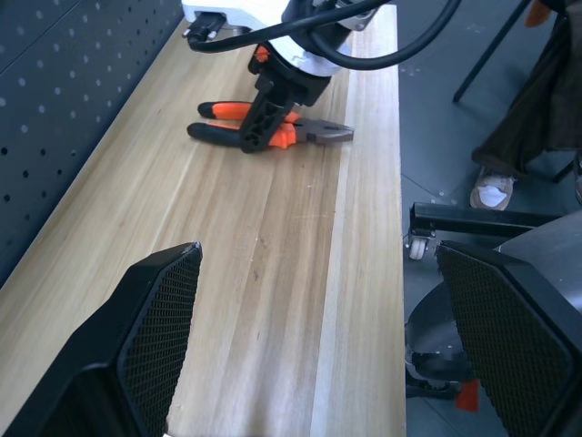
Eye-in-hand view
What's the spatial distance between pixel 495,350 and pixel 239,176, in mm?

260 mm.

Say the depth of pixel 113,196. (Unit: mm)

298 mm.

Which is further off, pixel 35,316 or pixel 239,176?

Pixel 239,176.

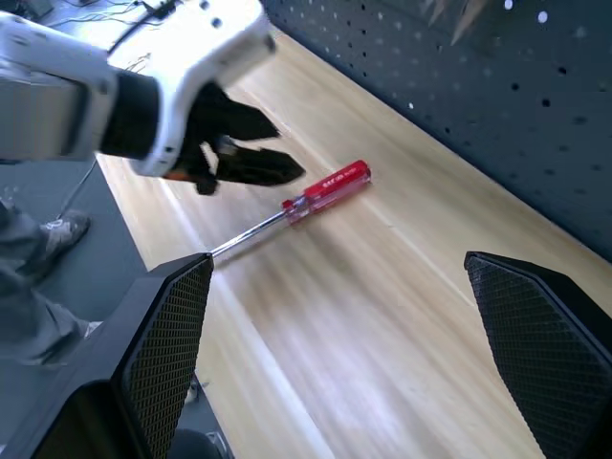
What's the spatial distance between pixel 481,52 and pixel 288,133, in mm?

192 mm.

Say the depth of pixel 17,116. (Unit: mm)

169 mm.

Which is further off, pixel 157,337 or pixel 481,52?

Pixel 481,52.

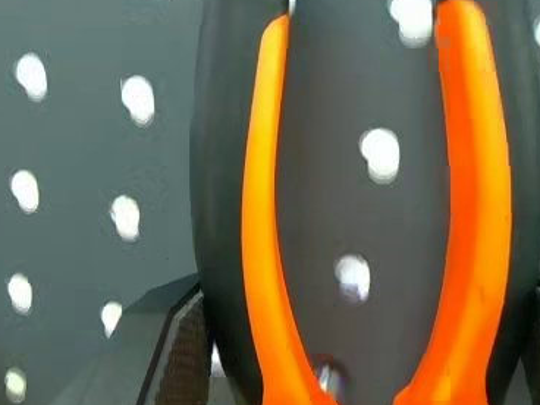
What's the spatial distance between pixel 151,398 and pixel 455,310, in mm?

43 mm.

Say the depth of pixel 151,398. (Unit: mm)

65 mm.

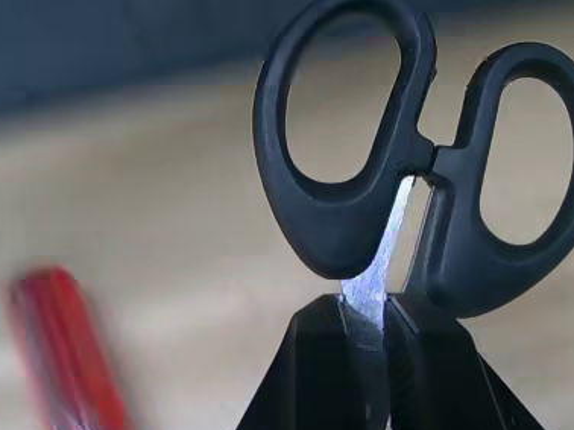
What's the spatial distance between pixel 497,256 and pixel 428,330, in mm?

23 mm.

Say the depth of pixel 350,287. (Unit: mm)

96 mm.

